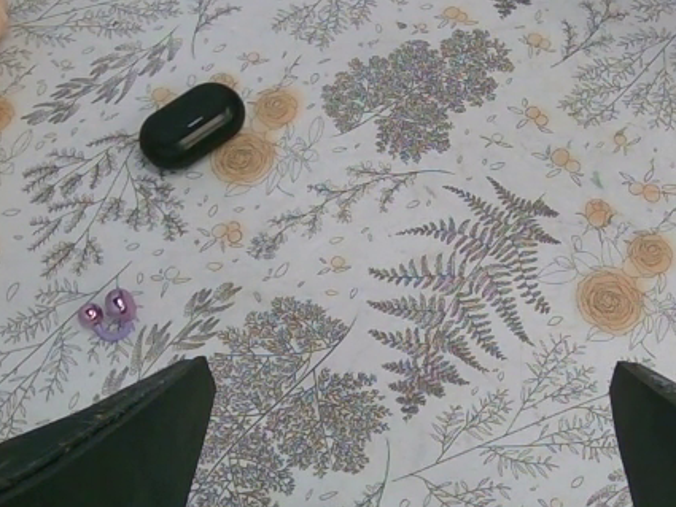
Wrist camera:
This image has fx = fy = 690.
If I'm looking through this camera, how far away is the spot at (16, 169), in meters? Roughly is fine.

Close to 0.44 meters.

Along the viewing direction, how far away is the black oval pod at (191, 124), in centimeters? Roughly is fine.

42 centimeters from the camera.

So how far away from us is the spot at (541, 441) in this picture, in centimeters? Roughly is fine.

35 centimeters.

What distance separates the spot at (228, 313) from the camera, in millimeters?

The depth is 391 millimeters.

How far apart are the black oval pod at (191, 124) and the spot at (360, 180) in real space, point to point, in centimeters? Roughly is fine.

Roughly 10 centimeters in a straight line.

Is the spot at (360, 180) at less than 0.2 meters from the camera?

no

